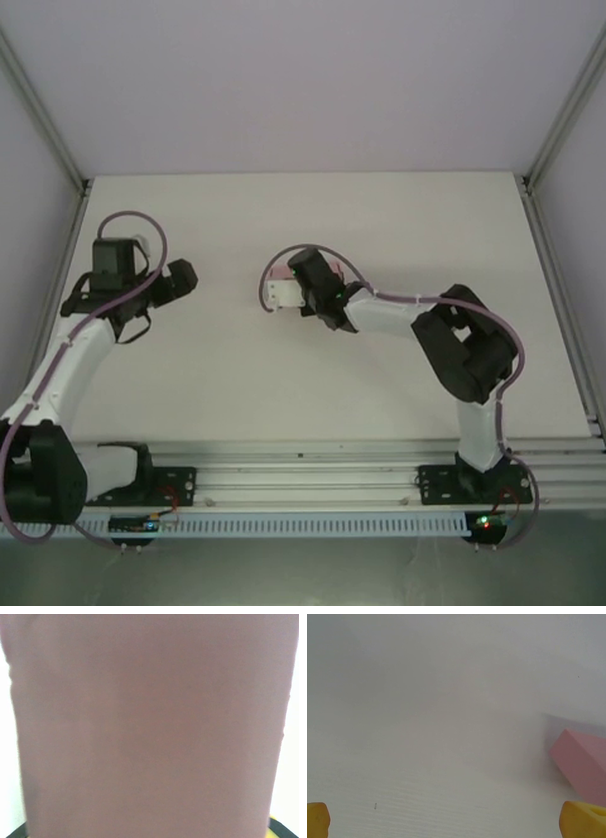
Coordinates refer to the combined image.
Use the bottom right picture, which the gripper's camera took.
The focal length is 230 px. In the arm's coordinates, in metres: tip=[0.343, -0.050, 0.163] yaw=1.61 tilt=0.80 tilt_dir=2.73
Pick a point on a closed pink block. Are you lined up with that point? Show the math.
Closed pink block: pixel (593, 770)
Where the gripper would land if it went straight down: (379, 798)
Gap right in the image ≈ 0.192 m
Gap up in the image ≈ 0.026 m
Image right, in the arm's axes = (cos(yaw), sin(yaw)) = (cos(1.61), sin(1.61)) = (-0.039, 0.999)
Image up, in the arm's axes = (-sin(yaw), cos(yaw)) = (-0.999, -0.039)
Move = gap right × image right + gap up × image up = 0.192 × (-0.039, 0.999) + 0.026 × (-0.999, -0.039) = (-0.033, 0.191) m
Target = tip + move = (0.343, -0.050) + (-0.033, 0.191) = (0.310, 0.141) m
Distance to move = √((-0.033)² + 0.191²) = 0.194 m
Lined up (within 0.02 m)? 0.194 ≥ 0.02, so no
